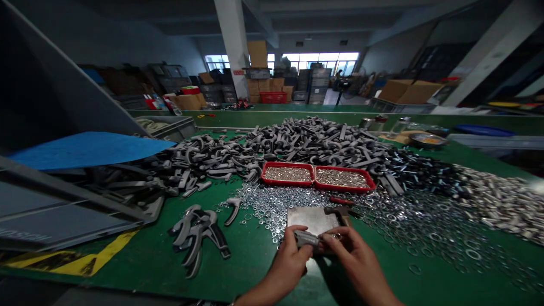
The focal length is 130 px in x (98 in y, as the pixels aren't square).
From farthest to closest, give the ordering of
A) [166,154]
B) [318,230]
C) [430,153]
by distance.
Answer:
[430,153] → [166,154] → [318,230]

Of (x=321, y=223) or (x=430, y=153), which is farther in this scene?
(x=430, y=153)

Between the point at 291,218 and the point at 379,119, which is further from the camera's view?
the point at 379,119

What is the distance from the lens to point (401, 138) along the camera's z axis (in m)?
0.872

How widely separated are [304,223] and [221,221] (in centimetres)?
25.8

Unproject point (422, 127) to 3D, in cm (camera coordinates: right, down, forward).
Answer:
(115.8, -25.8, 96.5)

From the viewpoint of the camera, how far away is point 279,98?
3.635m

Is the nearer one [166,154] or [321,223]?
[321,223]

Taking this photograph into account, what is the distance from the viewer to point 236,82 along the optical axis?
4.235 m

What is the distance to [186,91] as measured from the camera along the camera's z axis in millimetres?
1588

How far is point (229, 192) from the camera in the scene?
0.504m

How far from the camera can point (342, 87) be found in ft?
7.408

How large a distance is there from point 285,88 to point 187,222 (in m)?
4.601

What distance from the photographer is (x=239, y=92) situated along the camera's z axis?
4.474 m

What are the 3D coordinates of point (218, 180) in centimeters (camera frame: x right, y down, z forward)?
(-22.3, 15.4, 56.9)

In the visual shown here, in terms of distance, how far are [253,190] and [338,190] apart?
319 mm

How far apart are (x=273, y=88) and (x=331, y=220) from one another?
4.281 metres

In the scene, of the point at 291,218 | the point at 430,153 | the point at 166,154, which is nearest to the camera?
the point at 291,218

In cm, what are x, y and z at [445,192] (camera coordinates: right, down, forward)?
(64.8, 19.5, 44.5)

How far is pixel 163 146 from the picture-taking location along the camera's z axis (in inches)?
19.64

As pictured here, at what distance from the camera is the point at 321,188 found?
47.9 centimetres

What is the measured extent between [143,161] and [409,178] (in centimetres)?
99.4

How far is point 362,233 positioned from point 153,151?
703 millimetres
